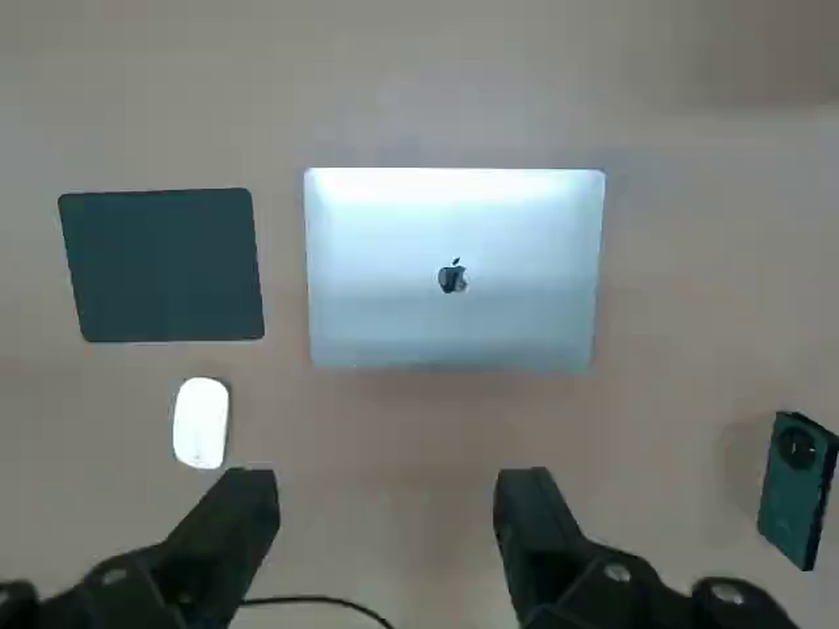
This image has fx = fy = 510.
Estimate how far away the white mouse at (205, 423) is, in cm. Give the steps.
Real size ≈ 5.8 cm
Edges: (174, 420), (226, 425)
Apparent size = √((226 − 174)² + (425 − 420)²) = 52 px
Distance from the camera = focal length × real size / apparent size = 510 × 5.8 / 52 = 56.9 cm
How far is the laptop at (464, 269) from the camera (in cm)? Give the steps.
Real size ≈ 30.6 cm
Edges: (308, 268), (597, 270)
Apparent size = √((597 − 308)² + (270 − 268)²) = 289 px
Distance from the camera = focal length × real size / apparent size = 510 × 30.6 / 289 = 54.0 cm
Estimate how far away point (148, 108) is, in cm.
51.5
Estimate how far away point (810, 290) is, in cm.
54.2
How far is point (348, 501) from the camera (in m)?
0.611
